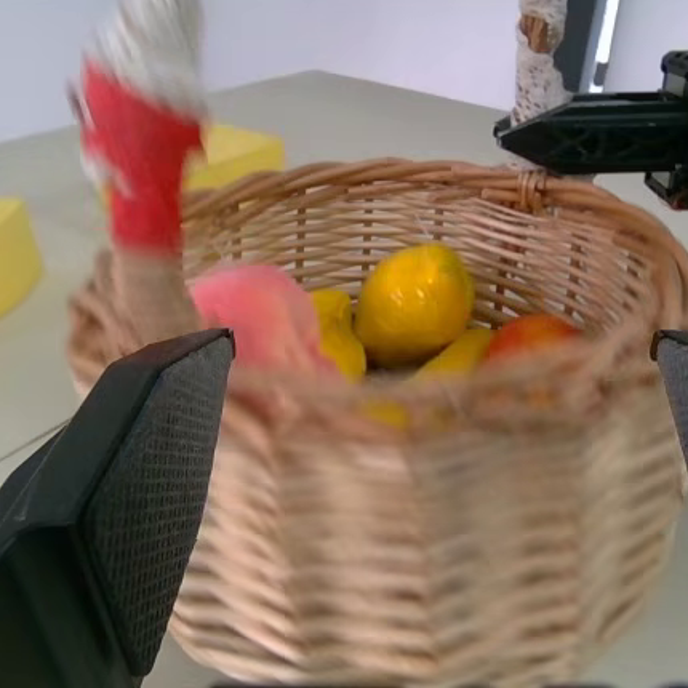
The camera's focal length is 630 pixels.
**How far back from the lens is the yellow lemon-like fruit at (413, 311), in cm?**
I'd say 27.1 cm.

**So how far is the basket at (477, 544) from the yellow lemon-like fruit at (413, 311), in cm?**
It comes to 13.6 cm.

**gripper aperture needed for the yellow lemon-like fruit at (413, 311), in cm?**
Looks like 5.6 cm.

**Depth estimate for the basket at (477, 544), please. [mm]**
Maybe 147 mm.

